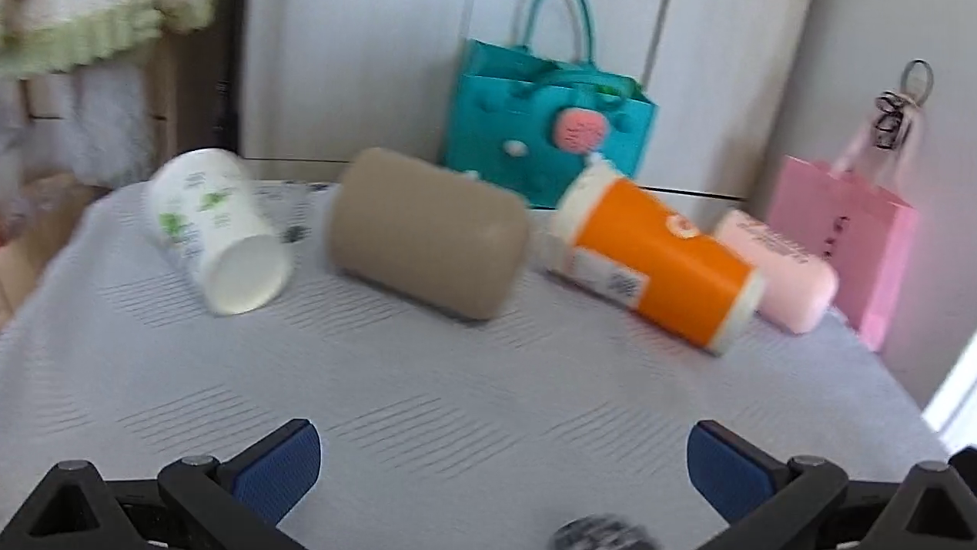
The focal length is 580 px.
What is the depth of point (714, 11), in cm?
94.8
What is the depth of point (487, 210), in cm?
30.8
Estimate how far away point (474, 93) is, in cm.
74.8
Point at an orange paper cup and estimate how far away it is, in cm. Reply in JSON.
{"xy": [616, 240], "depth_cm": 34.7}
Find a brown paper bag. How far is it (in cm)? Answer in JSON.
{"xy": [18, 258], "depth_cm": 67.5}
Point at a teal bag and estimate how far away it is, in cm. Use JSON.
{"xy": [510, 98], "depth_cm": 75.7}
